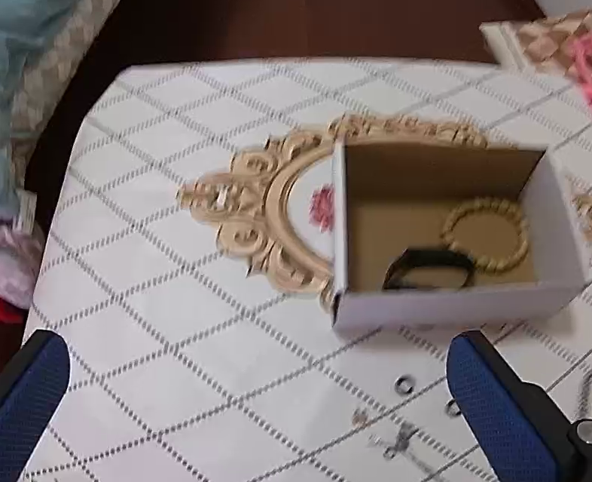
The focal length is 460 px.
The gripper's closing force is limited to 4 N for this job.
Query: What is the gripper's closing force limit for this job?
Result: The closing force limit is 4 N.
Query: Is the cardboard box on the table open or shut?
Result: Open at the top
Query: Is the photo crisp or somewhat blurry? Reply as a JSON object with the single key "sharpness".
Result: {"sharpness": "somewhat blurry"}
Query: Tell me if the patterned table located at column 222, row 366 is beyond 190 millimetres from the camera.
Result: Yep
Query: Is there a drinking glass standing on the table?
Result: No, there is no drinking glass on the table.
